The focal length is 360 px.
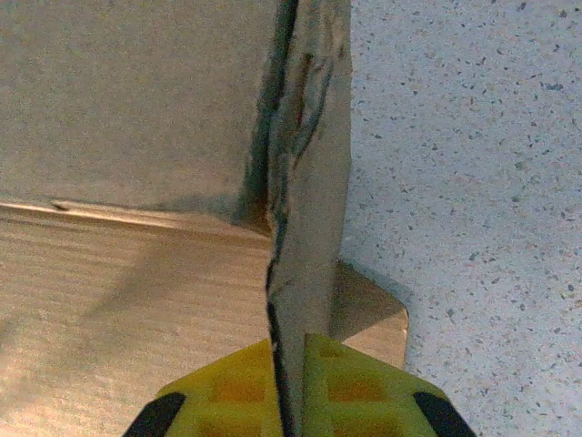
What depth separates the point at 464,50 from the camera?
191 millimetres

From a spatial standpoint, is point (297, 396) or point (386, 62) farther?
point (386, 62)

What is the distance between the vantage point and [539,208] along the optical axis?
18.0 centimetres

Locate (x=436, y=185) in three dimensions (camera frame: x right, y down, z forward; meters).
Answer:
(0.077, -0.020, 0.189)

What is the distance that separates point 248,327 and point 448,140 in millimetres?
150

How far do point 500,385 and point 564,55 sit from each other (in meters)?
0.173

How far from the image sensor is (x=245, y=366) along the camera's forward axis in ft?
0.238

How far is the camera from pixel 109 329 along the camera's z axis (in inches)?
8.56

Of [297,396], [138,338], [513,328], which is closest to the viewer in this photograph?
[297,396]

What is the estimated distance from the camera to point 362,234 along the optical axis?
0.639 ft

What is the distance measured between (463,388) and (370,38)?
19.5cm

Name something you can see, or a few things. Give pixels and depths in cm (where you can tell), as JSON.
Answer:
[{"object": "pinched wall", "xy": [473, 182], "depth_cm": 18.6}, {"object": "cardboard wall", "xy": [313, 137]}, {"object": "box floor", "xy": [128, 300], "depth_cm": 21.6}]

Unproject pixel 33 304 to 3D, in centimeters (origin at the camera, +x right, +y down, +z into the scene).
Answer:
(-16.7, 5.3, 22.7)

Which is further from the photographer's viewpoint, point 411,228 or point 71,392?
point 71,392

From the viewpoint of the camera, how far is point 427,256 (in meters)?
0.188

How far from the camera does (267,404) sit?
0.060 meters

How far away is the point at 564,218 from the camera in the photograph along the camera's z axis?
17.8 cm

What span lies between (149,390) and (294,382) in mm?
184
